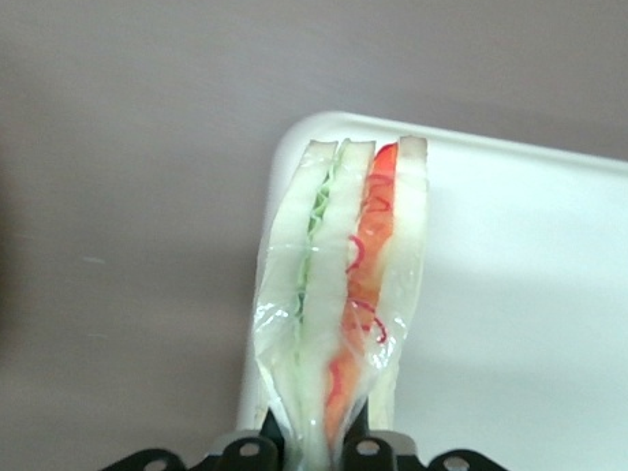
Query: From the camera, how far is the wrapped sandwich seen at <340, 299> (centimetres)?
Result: 14.2 centimetres.
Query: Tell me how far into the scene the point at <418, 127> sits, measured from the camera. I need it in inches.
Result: 11.4 inches.
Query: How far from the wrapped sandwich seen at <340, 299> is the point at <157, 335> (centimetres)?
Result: 19.6 centimetres.
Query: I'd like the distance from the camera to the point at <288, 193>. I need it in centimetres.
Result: 18.0 centimetres.
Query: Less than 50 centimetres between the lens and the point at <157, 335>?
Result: Yes.
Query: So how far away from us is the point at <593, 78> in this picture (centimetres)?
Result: 28.5 centimetres.
